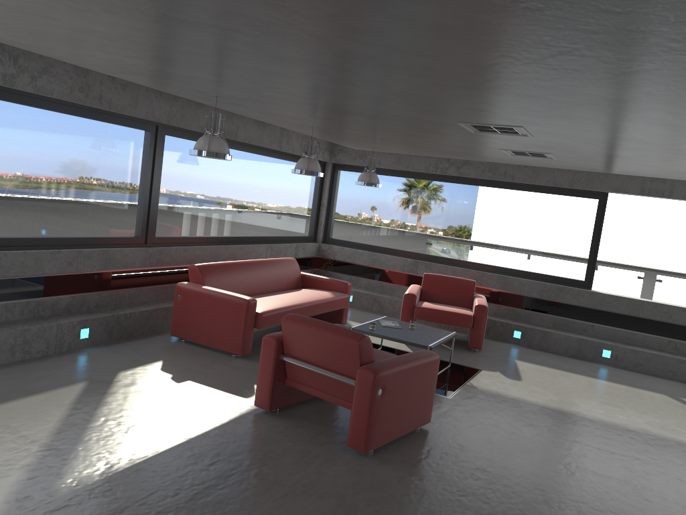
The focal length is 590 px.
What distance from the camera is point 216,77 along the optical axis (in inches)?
175

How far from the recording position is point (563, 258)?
30.5 ft

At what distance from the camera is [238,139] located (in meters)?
8.35

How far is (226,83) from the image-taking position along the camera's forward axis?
465 centimetres

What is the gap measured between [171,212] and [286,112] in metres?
2.50

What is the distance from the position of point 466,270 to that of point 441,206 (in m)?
1.19

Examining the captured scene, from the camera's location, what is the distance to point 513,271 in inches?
377

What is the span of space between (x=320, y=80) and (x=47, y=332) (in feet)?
12.2

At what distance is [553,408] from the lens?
617 centimetres

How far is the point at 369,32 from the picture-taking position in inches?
106

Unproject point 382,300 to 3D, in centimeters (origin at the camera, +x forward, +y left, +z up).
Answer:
(1004, -67, -73)

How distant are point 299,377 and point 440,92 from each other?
2535mm

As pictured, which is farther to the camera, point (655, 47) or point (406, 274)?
point (406, 274)

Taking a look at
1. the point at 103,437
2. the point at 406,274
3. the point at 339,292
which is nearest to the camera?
the point at 103,437

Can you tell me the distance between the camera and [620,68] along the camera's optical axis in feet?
9.02

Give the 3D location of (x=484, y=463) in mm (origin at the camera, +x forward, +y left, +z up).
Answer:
(4581, -1087, -1588)

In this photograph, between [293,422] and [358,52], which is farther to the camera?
[293,422]

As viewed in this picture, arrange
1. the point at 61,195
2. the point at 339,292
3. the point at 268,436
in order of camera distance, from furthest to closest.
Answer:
the point at 339,292, the point at 61,195, the point at 268,436

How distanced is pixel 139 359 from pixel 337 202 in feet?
18.9

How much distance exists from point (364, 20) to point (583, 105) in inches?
71.8

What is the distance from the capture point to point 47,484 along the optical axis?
348 centimetres

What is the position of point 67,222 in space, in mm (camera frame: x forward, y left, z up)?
(6252, 2901, 363)
